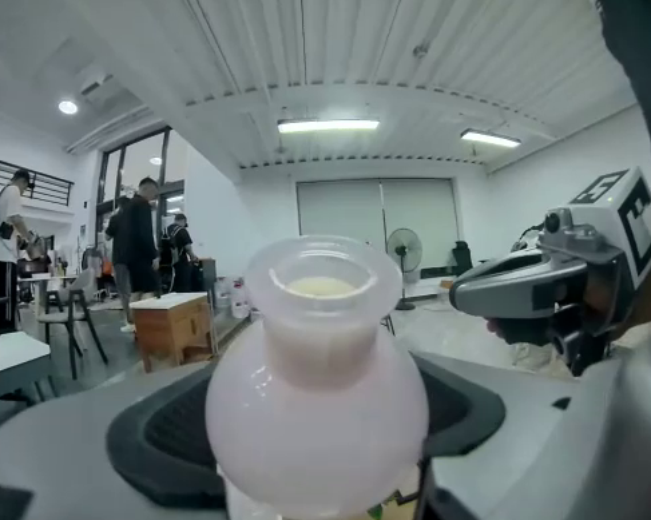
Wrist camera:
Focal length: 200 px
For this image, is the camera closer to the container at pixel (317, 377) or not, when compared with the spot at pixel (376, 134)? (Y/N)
Y

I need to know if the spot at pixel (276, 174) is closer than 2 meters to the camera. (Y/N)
N

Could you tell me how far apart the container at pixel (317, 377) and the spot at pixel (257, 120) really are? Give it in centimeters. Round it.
It comes to 296 centimeters.

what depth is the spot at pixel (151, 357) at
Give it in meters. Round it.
Around 1.20 meters.

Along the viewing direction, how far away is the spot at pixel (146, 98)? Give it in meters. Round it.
Maybe 1.11 meters.

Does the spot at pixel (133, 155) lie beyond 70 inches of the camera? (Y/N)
Y

